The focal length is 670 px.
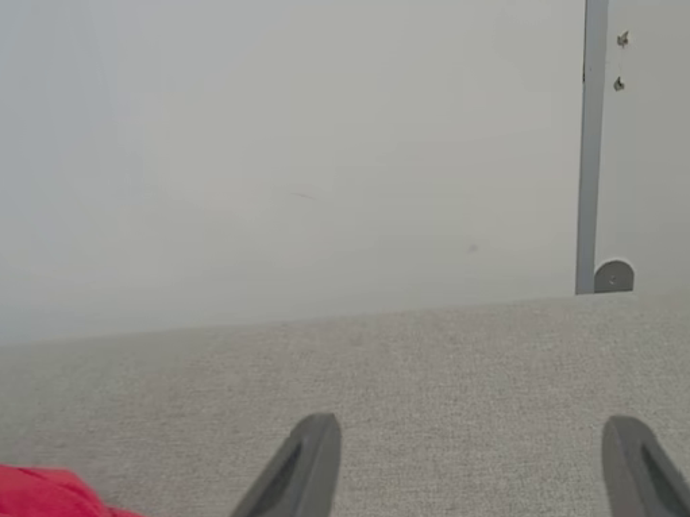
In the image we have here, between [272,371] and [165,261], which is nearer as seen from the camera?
[272,371]

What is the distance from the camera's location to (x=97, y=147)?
60.1 cm

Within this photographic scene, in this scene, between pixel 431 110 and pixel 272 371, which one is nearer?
pixel 272 371

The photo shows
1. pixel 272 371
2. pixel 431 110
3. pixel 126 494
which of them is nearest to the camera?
pixel 126 494

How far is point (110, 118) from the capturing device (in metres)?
0.589

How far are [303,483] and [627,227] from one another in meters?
0.628

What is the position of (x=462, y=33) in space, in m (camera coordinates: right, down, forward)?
(0.094, -0.178, 0.540)

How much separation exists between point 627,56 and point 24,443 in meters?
0.536

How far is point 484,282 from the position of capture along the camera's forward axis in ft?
2.085

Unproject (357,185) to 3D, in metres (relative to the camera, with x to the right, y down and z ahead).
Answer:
(0.012, -0.062, 0.602)

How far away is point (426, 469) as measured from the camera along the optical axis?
298 mm

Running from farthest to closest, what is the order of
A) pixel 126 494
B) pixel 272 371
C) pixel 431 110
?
pixel 431 110, pixel 272 371, pixel 126 494

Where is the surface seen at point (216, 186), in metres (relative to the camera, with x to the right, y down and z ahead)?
(-0.107, -0.059, 0.610)

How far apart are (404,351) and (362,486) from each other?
0.112 m

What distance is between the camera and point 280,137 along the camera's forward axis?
0.587 metres

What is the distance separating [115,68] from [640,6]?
431mm

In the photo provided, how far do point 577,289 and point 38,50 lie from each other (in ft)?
1.633

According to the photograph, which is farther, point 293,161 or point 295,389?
point 293,161

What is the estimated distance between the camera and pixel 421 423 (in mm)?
328

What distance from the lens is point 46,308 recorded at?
2.191 ft

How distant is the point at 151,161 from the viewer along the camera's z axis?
0.604 m

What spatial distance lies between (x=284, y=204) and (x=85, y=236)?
0.176 metres

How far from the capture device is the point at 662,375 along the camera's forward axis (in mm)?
342
